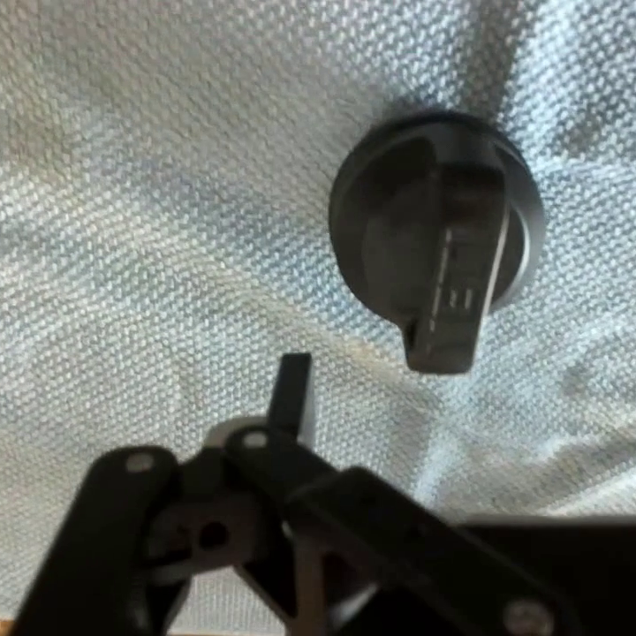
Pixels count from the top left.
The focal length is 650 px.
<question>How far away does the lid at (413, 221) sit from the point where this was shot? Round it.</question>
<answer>8 inches.</answer>
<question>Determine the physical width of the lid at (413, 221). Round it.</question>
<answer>3 inches.</answer>
